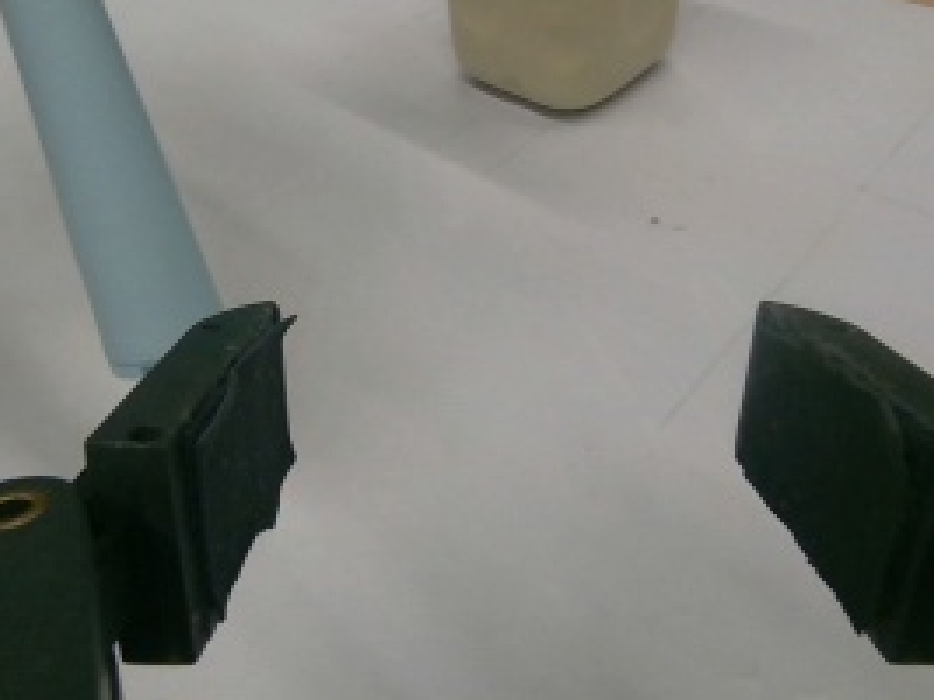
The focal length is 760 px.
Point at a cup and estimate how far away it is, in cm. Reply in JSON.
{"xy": [561, 1], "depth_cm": 28.2}
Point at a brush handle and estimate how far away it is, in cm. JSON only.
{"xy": [110, 180], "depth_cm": 16.3}
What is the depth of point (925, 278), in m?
0.243
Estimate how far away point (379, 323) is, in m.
0.253
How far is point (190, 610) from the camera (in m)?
0.072
